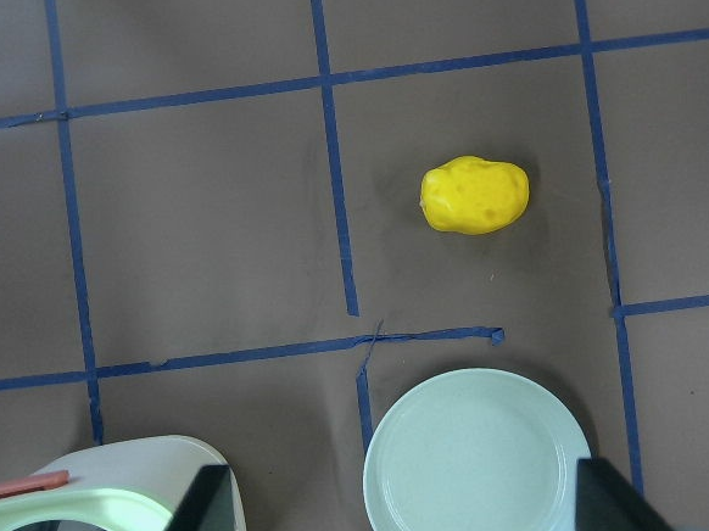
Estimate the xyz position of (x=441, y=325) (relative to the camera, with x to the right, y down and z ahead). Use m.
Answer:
(0.079, 0.055, 0.510)

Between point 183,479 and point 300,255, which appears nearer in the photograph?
point 183,479

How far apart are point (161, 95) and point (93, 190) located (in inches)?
4.20

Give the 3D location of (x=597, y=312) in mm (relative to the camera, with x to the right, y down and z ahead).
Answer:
(219, 42, 505)

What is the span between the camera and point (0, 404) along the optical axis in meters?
0.522

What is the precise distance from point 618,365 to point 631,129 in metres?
0.214

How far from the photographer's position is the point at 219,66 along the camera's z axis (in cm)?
51.3

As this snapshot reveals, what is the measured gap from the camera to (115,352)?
20.42 inches

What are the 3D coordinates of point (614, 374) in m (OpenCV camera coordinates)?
(0.235, 0.099, 0.505)

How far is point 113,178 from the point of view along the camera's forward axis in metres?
0.516

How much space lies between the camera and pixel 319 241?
0.512 m

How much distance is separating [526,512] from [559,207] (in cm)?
27.5

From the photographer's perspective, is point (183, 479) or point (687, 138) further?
point (687, 138)

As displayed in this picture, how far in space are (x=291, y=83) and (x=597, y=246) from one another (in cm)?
31.3

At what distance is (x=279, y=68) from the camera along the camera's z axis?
0.511m

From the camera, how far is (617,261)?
1.655 ft

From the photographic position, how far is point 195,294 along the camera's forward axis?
1.692ft

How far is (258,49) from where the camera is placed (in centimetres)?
51.1

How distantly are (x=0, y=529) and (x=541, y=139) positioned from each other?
50.2 centimetres

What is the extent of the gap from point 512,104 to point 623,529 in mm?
444

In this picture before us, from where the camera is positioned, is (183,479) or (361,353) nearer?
(183,479)
